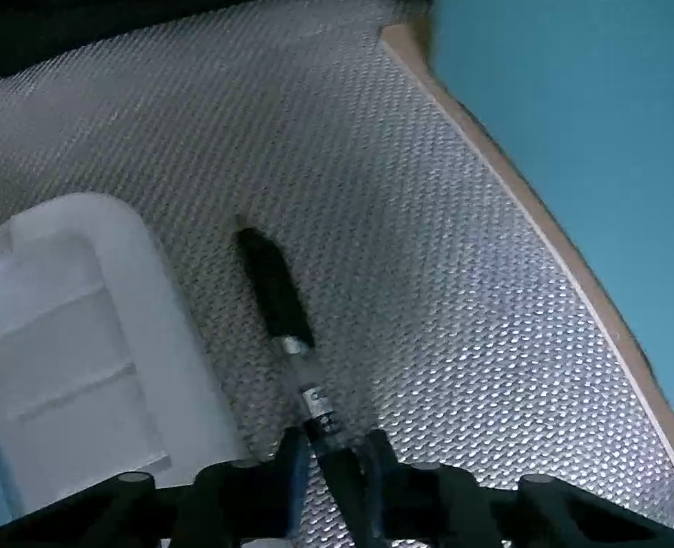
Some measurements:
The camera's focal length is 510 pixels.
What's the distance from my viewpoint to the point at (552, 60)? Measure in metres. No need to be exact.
0.15m
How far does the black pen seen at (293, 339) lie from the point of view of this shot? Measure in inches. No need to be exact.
7in
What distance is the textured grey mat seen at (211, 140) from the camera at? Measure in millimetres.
211mm
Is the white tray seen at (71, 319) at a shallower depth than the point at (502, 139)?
yes
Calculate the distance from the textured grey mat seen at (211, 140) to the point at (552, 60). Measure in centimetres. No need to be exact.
14cm
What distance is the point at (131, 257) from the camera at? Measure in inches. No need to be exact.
6in
